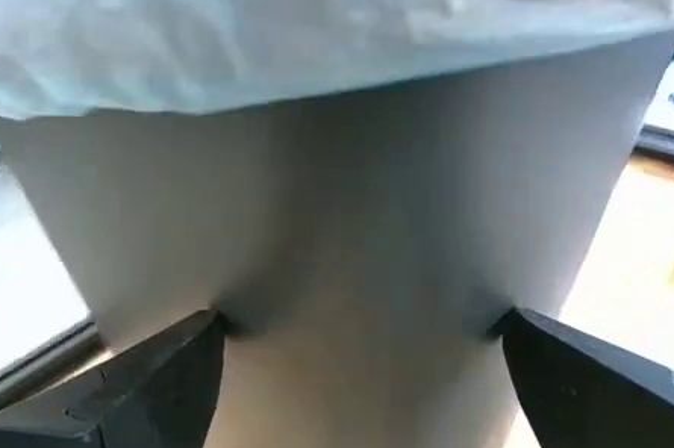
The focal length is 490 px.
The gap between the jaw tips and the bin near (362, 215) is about four centimetres.
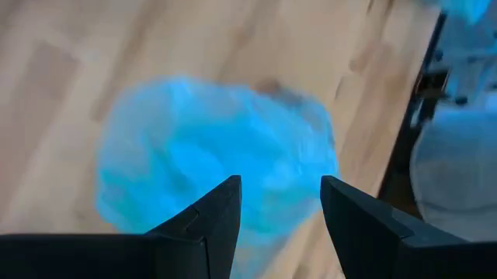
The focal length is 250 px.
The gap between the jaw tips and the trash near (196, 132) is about sixteen centimetres.
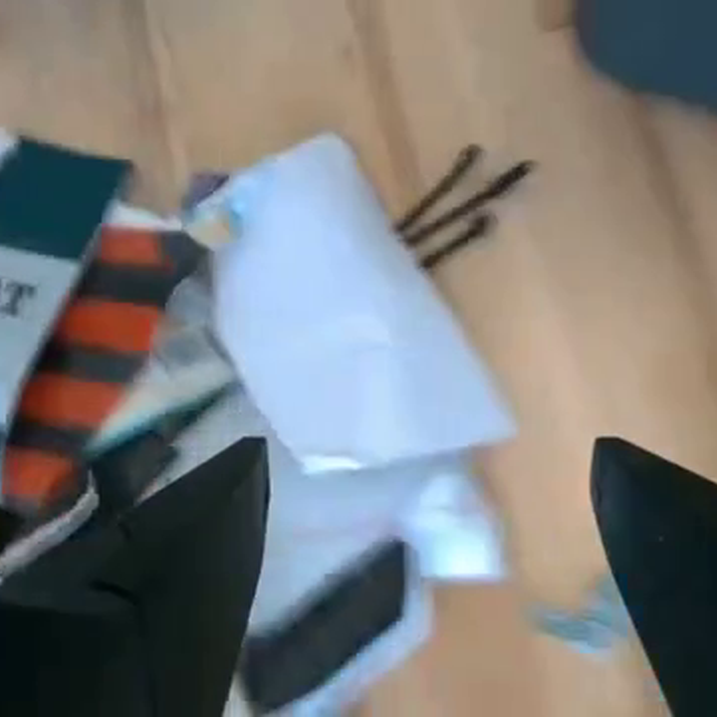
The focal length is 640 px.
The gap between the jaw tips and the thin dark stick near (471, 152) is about twenty-two centimetres.
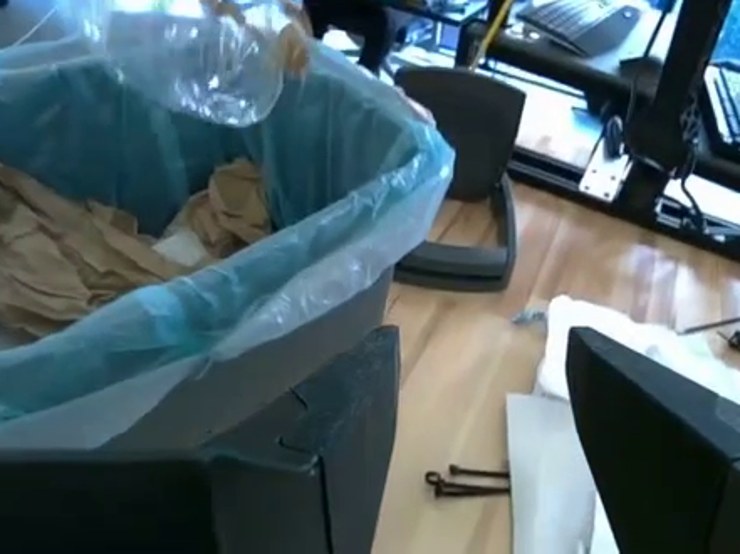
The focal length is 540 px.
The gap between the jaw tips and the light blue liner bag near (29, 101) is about twenty-eight centimetres.
